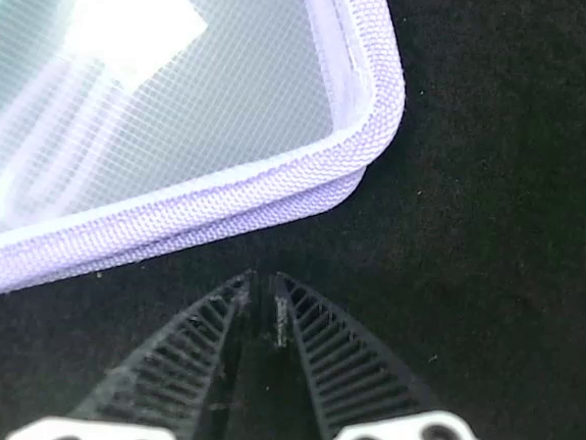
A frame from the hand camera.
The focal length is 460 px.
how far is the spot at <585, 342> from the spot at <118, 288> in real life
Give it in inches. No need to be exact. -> Taking depth into account, the spot at <118, 288> and the spot at <585, 342> are 6 inches apart.
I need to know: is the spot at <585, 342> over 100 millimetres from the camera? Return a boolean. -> True
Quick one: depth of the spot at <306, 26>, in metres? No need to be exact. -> In camera coordinates, the spot at <306, 26> has a depth of 0.16 metres.
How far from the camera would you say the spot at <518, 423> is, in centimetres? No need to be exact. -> The camera is separated from the spot at <518, 423> by 16 centimetres.
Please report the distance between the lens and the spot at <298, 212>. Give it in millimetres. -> Looking through the camera, the spot at <298, 212> is about 149 millimetres away.
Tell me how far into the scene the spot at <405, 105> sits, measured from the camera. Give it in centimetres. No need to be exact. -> In this image, the depth of the spot at <405, 105> is roughly 16 centimetres.
